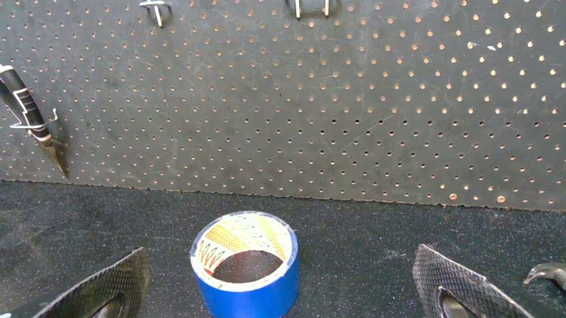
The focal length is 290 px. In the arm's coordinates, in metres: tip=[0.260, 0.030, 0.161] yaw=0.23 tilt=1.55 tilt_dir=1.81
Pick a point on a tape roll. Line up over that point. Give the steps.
Tape roll: pixel (246, 230)
Spot straight below the gripper: below the picture
Offset right in the picture: about -0.044 m
Offset up in the picture: about 0.144 m
Picture right, in the arm's axes = (cos(yaw), sin(yaw)) = (cos(0.23), sin(0.23)) = (0.974, 0.228)
Picture up, in the arm's axes = (-sin(yaw), cos(yaw)) = (-0.228, 0.974)
Move = offset right * picture right + offset up * picture up = -0.044 * (0.974, 0.228) + 0.144 * (-0.228, 0.974) = (-0.076, 0.130) m
New position = tip + move = (0.260, 0.030) + (-0.076, 0.130) = (0.184, 0.160) m
Distance to move = sqrt((-0.076)^2 + 0.130^2) = 0.151 m
Lined up to begin with (within 0.02 m)? 0.151 >= 0.02, so no
